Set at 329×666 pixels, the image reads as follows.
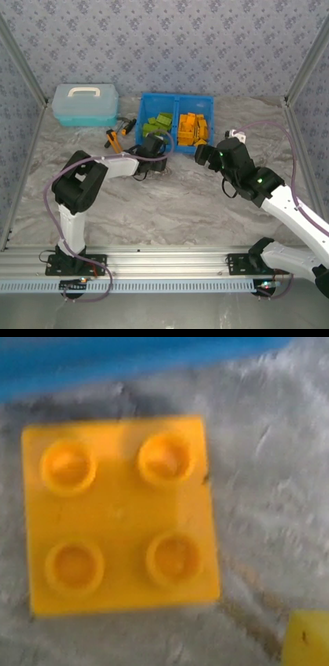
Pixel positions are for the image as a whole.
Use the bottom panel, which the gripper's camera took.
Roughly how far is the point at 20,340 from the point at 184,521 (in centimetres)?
4.5

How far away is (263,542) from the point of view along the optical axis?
104 millimetres

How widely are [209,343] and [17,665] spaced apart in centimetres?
6.4

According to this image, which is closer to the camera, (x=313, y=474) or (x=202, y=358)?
(x=202, y=358)

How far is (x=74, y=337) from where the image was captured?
6.3 cm

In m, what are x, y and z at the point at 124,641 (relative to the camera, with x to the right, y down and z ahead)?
(-0.007, 0.025, 0.100)

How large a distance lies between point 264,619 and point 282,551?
0.041ft

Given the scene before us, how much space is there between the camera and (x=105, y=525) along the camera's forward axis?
91mm

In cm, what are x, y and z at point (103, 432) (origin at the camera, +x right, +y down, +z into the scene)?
(-1.1, -1.2, 9.2)

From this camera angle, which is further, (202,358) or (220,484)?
(220,484)

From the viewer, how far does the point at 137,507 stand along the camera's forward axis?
92 mm

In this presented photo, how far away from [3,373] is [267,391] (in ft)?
0.180

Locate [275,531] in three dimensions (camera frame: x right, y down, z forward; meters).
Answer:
(0.020, 0.005, 0.105)

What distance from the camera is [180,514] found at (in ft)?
0.307

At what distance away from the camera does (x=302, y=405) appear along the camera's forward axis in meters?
0.107

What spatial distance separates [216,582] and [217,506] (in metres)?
0.016

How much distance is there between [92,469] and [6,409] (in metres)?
0.024

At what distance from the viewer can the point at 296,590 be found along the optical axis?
0.105 metres

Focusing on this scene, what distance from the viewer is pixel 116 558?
91 millimetres

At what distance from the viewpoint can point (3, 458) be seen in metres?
0.098
